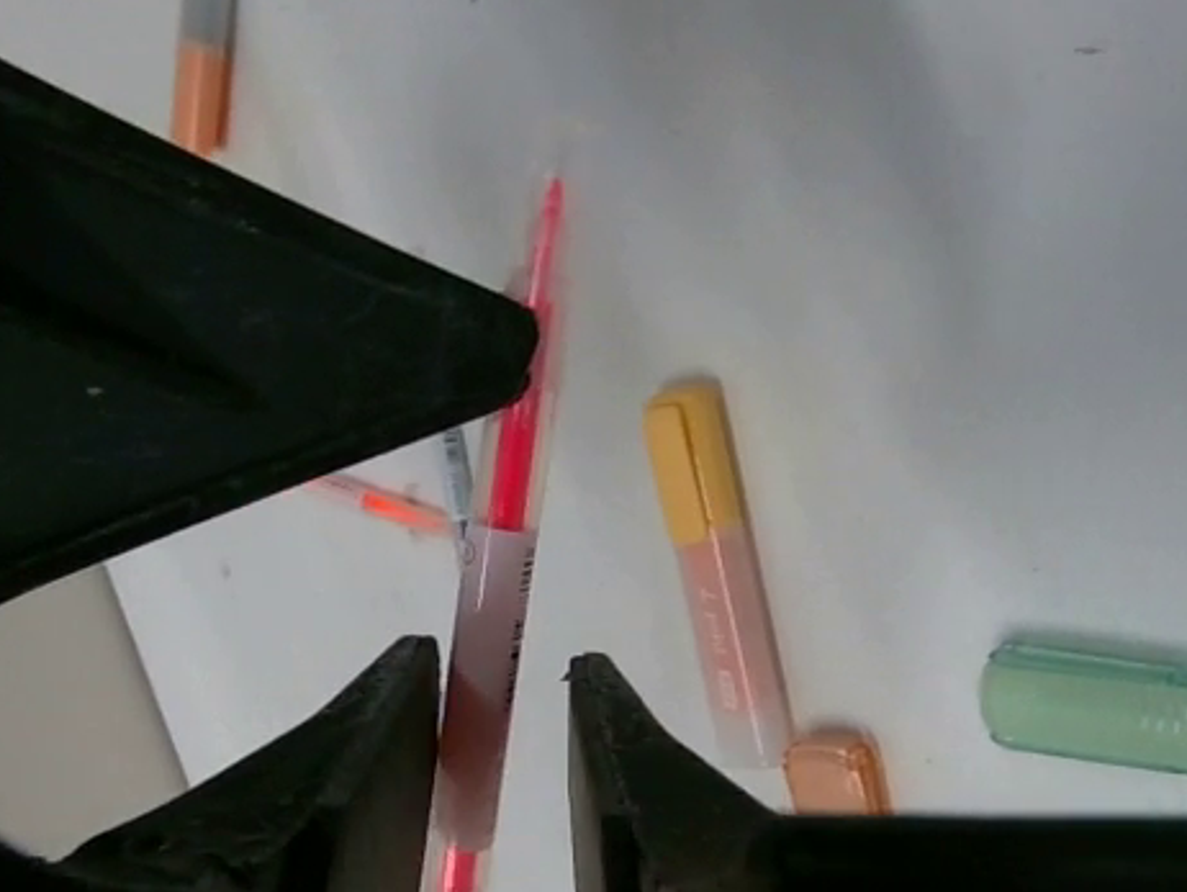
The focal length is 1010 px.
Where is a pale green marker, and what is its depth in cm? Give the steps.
Pixel: (1067, 703)
Endpoints: (1166, 768), (1180, 669)
Span in pixels = √((1180 - 1166)² + (768 - 669)²) = 100 px
Actual span ≈ 2.3 cm
Distance from the camera = focal length × actual span / span in pixels = 1010 × 2.3 / 100 = 23.2 cm
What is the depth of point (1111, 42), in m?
0.21
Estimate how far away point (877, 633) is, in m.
0.28
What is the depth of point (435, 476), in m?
0.40
